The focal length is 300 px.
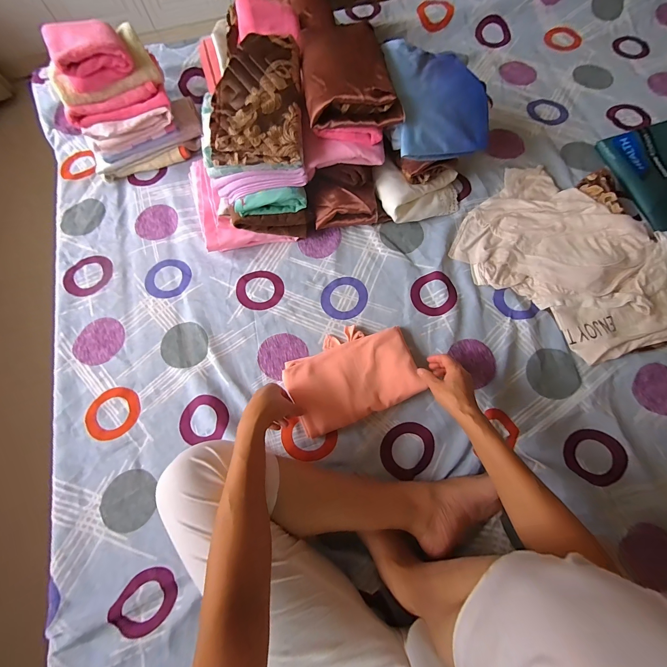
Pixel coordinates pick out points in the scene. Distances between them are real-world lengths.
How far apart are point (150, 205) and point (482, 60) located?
897 mm

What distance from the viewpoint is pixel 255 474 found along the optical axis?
14.07 inches

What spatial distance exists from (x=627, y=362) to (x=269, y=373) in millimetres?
650

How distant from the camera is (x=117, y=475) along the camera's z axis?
1.681ft

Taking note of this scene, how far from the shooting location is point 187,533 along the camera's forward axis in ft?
1.150

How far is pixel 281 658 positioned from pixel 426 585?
0.182m

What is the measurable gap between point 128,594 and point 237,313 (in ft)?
1.535

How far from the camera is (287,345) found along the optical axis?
57.2 centimetres

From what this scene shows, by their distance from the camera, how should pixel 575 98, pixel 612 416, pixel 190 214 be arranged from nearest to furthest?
pixel 612 416, pixel 190 214, pixel 575 98

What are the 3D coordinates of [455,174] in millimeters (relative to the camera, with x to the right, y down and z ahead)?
(259, -338, 635)

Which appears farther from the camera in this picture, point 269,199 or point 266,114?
point 269,199

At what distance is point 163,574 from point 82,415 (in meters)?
0.306

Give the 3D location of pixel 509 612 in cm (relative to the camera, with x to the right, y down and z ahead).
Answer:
(10.7, 17.1, 18.2)

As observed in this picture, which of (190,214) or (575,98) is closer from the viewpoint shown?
(190,214)

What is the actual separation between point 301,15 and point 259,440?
81.9cm

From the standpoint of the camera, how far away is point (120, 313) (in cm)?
59.8

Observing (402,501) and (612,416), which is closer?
(402,501)

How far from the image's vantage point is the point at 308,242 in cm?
63.7

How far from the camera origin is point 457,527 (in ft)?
1.437

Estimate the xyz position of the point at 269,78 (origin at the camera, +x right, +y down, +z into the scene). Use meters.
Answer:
(-0.103, -0.412, 0.481)

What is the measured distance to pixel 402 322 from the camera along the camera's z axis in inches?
23.01

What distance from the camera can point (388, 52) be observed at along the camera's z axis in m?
0.517

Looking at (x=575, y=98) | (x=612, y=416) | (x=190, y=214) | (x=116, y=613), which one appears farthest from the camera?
(x=575, y=98)
